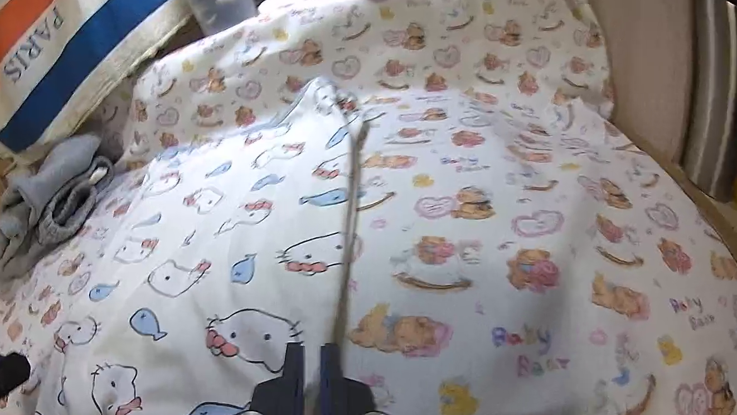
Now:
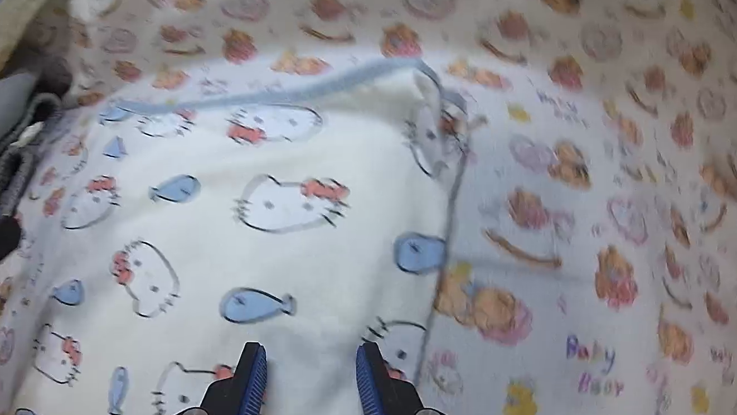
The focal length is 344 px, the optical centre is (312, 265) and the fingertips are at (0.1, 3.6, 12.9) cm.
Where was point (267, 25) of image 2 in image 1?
[261, 101]
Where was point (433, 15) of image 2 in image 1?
[351, 76]
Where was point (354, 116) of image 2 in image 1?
[304, 117]
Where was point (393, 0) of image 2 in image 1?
[328, 73]
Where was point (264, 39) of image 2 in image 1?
[260, 110]
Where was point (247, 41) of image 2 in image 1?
[250, 113]
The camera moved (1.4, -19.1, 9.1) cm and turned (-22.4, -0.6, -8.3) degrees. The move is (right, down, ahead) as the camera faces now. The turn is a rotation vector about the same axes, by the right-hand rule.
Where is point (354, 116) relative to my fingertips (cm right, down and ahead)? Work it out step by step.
In image 1: (304, 117)
Lens distortion: small
With the camera's turn undone = (304, 117) rotated by (22.4, 0.6, 8.3) degrees = (346, -86)
Parallax in y = -86 - 116 = -202 px
Pixels from centre = -86 - 265 = -351 px
Depth = (focal length * move down - pixels from centre * move ahead) / parallax = (344 * (-19.1) - (-351) * 9.1) / (-202) = (-6570.4 - (-3194.1)) / (-202) = -3376.3 / (-202) = 16.7 cm
Right of the camera ~ 2.2 cm
Down from the camera ~ -7.7 cm
Offset = (right, down, depth) - fingertips = (2.2, -7.7, 16.7) - (0.1, 3.6, 12.9) = (2.1, -11.3, 3.8) cm
Would the fingertips close on that exact spot? no
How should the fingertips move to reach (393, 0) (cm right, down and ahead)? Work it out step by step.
In image 1: (328, 73)
Lens distortion: noticeable, but triangulation still works here
With the camera's turn undone = (328, 73) rotated by (22.4, 0.6, 8.3) degrees = (390, -161)
Parallax in y = -161 - 0 = -161 px
Pixels from centre = -161 - 265 = -426 px
Depth = (focal length * move down - pixels from centre * move ahead) / parallax = (344 * (-19.1) - (-426) * 9.1) / (-161) = (-6570.4 - (-3876.6)) / (-161) = -2693.8 / (-161) = 16.7 cm
Right of the camera ~ 5.2 cm
Down from the camera ~ -16.9 cm
Offset = (right, down, depth) - fingertips = (5.2, -16.9, 16.7) - (0.1, 3.6, 12.9) = (5.1, -20.5, 3.8) cm
Would the fingertips close on that exact spot? no
